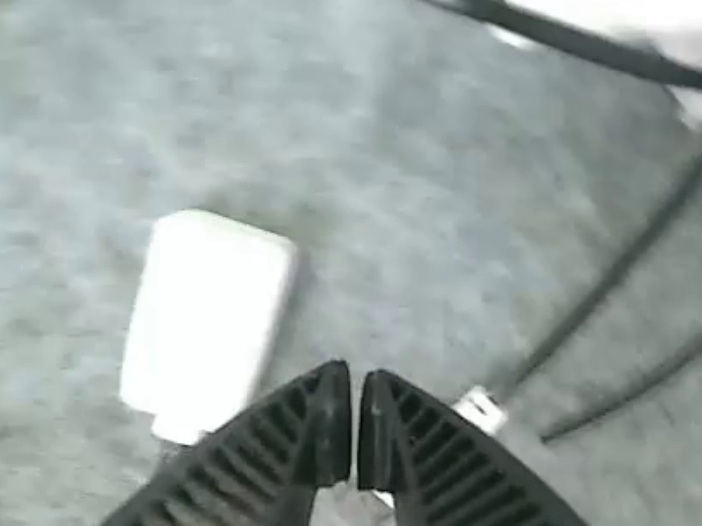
The photo places pixel column 633, row 521 at a depth of 20.7 centimeters.
Between pixel column 656, row 92 and pixel column 311, row 438, the greater distance from the camera belongs to pixel column 656, row 92.
From the lens, pixel column 278, row 100 is about 19.7 centimeters away.
By my estimate, pixel column 264, row 68 is 19.6 centimeters from the camera.
The z-distance from the camera to pixel column 590, row 112 is 19.2 centimeters.
Pixel column 635, row 245 sits 19.6 centimeters from the camera.
